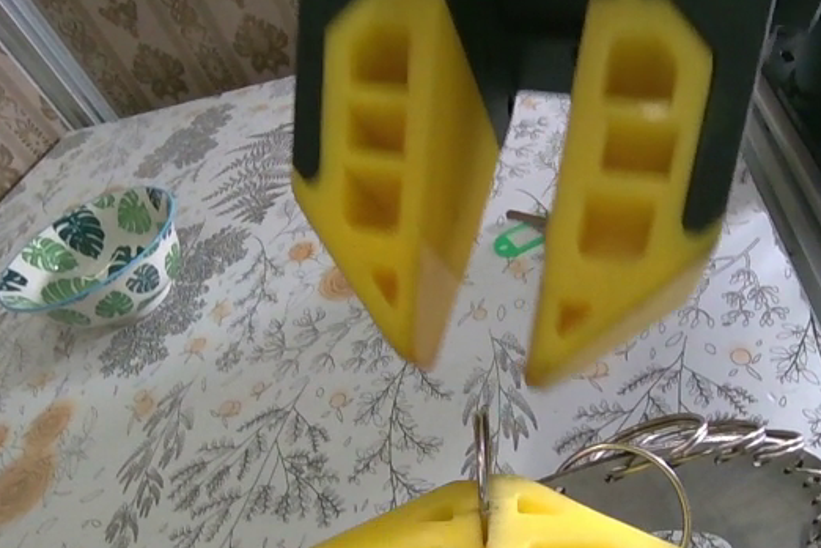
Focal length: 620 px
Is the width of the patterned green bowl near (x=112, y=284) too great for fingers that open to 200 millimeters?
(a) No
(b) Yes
(a) No
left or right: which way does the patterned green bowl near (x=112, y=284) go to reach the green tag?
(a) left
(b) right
(b) right
